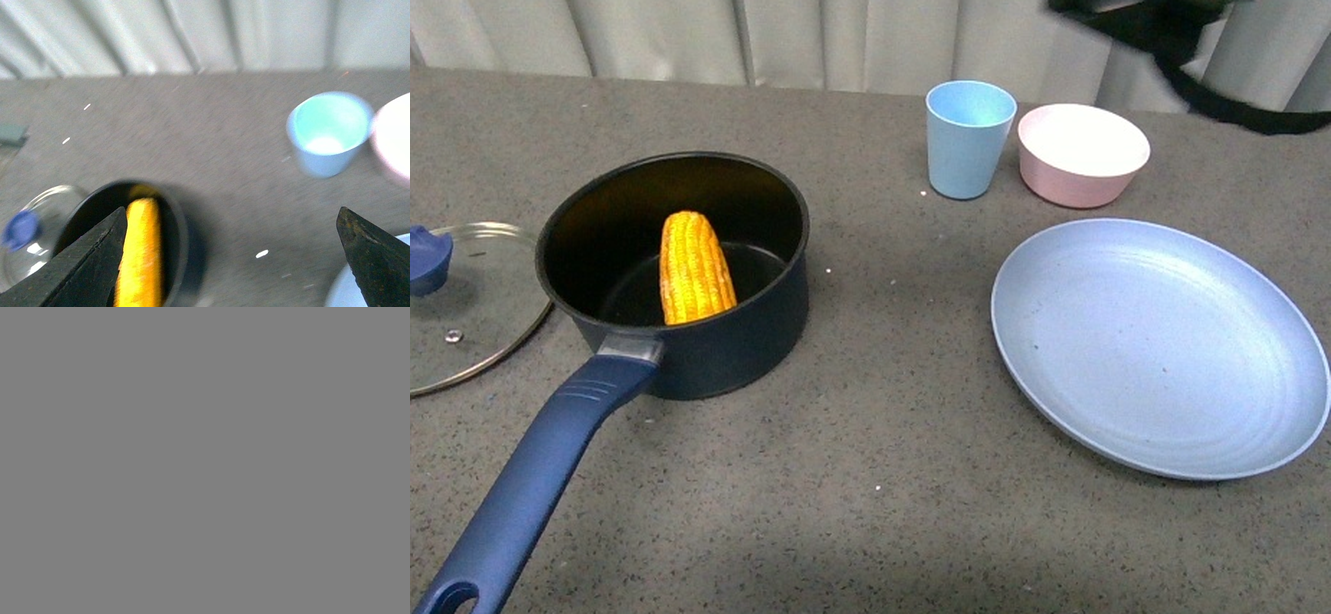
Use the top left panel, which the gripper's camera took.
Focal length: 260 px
Are my fingertips within 50 centimeters of the corn seen at <142, 250>? yes
